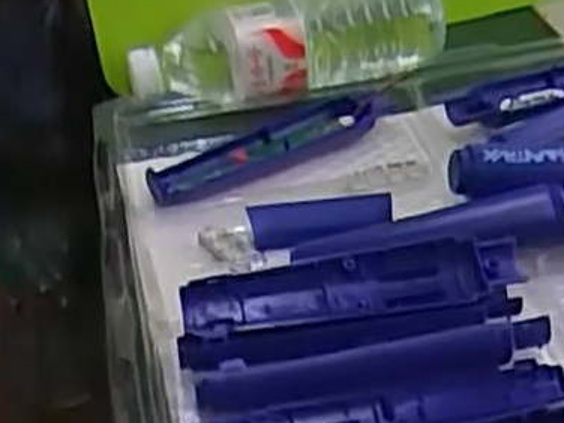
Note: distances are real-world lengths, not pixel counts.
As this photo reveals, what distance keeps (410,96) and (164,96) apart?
0.168m

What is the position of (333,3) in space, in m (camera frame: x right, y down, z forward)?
(0.035, -0.142, 0.714)

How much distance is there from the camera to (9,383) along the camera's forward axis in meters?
1.017

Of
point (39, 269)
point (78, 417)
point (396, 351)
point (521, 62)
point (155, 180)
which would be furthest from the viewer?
point (39, 269)

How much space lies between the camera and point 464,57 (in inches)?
28.38

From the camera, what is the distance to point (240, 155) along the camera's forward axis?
659 millimetres

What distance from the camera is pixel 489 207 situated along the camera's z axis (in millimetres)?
559

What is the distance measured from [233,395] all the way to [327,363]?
47mm

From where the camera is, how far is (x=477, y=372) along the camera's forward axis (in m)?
0.485

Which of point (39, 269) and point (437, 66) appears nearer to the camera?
point (437, 66)

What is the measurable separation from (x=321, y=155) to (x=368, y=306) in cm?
17.5

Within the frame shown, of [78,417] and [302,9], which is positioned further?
[78,417]

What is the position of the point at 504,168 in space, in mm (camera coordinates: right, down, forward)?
(122, -23, 568)

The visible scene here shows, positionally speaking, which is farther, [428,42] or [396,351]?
[428,42]

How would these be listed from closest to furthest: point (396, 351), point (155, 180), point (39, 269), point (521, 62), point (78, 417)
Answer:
point (396, 351), point (155, 180), point (521, 62), point (78, 417), point (39, 269)

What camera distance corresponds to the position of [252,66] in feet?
2.358

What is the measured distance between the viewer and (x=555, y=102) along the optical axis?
65.2 centimetres

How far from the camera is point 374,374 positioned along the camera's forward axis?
47.8 cm

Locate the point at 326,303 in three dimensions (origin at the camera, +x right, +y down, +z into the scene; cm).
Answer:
(2.2, 4.6, 51.4)

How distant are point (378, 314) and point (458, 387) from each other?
0.056 m

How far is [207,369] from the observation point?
49.7cm

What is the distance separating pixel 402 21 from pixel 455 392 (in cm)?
30.7

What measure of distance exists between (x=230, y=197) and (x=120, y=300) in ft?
0.380
